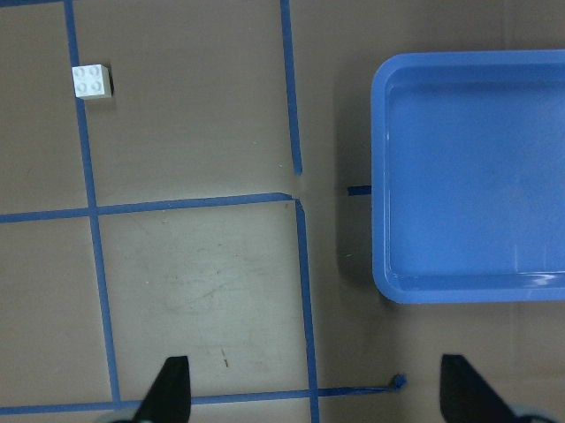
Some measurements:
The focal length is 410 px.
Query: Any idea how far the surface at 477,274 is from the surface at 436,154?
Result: 147mm
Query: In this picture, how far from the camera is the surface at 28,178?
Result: 477mm
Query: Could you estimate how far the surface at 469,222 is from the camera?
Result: 469mm
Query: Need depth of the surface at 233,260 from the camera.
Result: 480mm
